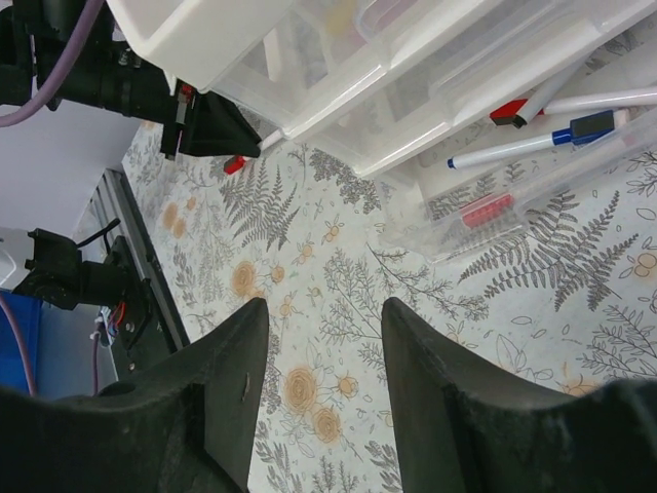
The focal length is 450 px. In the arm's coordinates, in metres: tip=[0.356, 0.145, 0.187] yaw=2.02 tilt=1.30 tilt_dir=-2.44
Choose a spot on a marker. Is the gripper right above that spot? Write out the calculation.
Marker: pixel (589, 127)
Going straight down, the gripper lands at: (520, 348)
Gap right in the image ~ 0.064 m
Gap up in the image ~ 0.120 m
Image right, in the arm's axes = (cos(yaw), sin(yaw)) = (cos(2.02), sin(2.02)) = (-0.434, 0.901)
Image up, in the arm's axes = (-sin(yaw), cos(yaw)) = (-0.901, -0.434)
Move = gap right * image right + gap up * image up = 0.064 * (-0.434, 0.901) + 0.120 * (-0.901, -0.434) = (-0.136, 0.006) m
Target = tip + move = (0.356, 0.145) + (-0.136, 0.006) = (0.220, 0.151) m
Length of the move = sqrt((-0.136)**2 + 0.006**2) = 0.136 m
Lined up (within 0.02 m)? 0.136 >= 0.02, so no
